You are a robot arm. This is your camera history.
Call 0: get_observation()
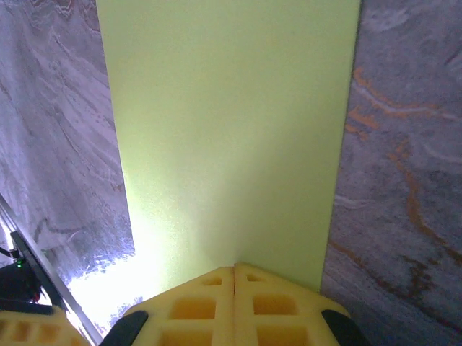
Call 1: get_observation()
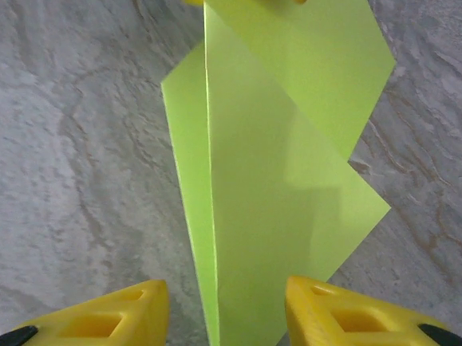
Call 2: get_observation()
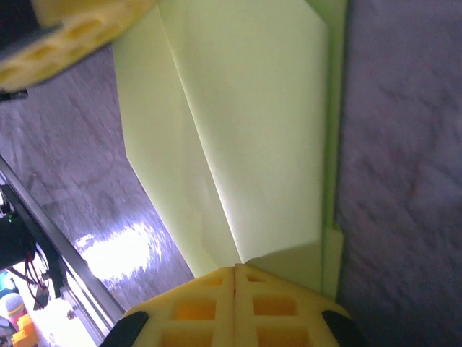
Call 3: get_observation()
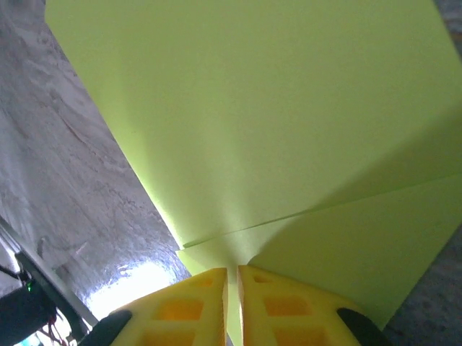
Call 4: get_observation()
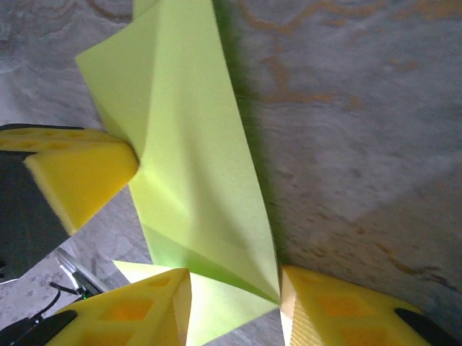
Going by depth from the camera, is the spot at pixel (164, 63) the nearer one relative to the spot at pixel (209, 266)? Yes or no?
Yes.

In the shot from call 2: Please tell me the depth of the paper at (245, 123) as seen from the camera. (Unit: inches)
It's about 3.0 inches away.

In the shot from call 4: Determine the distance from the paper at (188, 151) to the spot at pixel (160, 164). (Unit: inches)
Roughly 0.9 inches.

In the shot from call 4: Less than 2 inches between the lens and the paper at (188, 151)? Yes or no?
No.

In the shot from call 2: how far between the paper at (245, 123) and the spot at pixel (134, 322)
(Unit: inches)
Looks like 2.1 inches.

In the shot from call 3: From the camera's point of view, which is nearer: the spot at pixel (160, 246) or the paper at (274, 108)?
The paper at (274, 108) is in front.

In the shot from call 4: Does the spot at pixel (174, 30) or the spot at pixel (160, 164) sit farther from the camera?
the spot at pixel (160, 164)

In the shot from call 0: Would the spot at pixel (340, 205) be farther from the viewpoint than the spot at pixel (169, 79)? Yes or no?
No.

